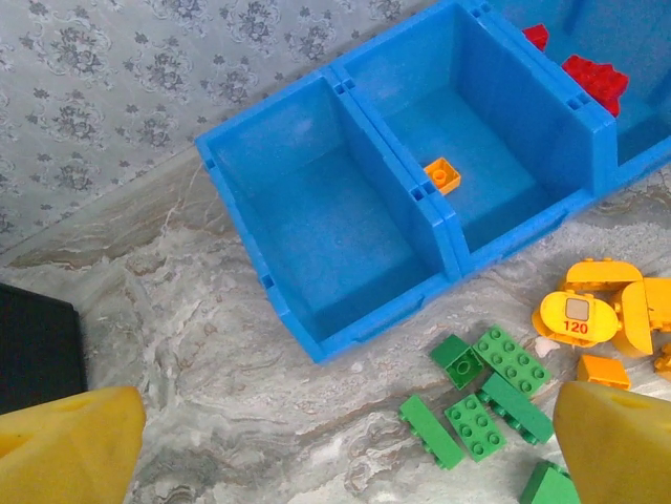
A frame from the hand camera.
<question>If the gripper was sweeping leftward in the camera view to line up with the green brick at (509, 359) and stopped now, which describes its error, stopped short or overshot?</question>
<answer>overshot</answer>
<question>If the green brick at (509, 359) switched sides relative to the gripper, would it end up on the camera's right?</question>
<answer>no</answer>
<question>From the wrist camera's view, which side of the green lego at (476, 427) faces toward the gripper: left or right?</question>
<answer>left</answer>
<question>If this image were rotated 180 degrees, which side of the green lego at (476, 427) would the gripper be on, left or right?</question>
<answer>right</answer>
